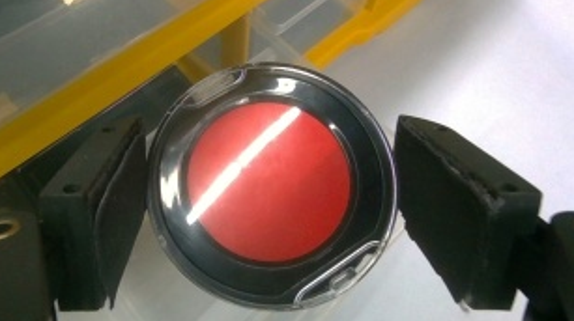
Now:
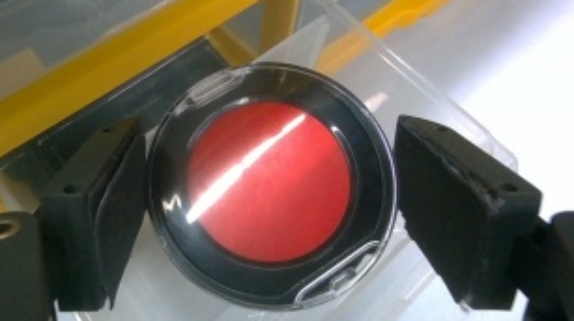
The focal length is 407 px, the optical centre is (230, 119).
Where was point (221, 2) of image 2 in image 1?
[173, 43]
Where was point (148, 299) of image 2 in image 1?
[128, 312]
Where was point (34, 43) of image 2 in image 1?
[6, 91]
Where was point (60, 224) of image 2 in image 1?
on the gripper
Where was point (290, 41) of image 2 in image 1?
hidden
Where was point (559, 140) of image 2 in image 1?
[505, 144]
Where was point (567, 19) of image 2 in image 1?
[510, 30]
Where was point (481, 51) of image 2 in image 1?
[432, 63]
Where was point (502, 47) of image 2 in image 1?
[451, 59]
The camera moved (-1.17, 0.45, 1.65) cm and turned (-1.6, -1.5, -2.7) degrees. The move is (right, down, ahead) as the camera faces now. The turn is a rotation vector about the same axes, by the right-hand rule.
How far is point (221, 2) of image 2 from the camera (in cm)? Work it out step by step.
In image 1: (173, 43)
Lens distortion: small
Corrected for the turn = (173, 43) rotated by (1.6, 1.5, 2.7) degrees = (187, 29)
Shift in x = 187 - 221 = -34 px
Pixels from centre = 187 - 230 = -43 px
Depth = (focal length · move right - pixels from centre · move ahead) / shift = (407 · (-1.17) - (-43) · 1.65) / (-34) = (-476.19 - (-70.95)) / (-34) = -405.24 / (-34) = 11.9 cm
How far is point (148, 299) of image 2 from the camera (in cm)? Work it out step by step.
In image 1: (128, 312)
Lens distortion: small
Corrected for the turn = (128, 312) rotated by (1.6, 1.5, 2.7) degrees = (132, 292)
Shift in x = 132 - 148 = -16 px
Pixels from centre = 132 - 230 = -98 px
Depth = (focal length · move right - pixels from centre · move ahead) / shift = (407 · (-1.17) - (-98) · 1.65) / (-16) = (-476.19 - (-161.7)) / (-16) = -314.49 / (-16) = 19.7 cm
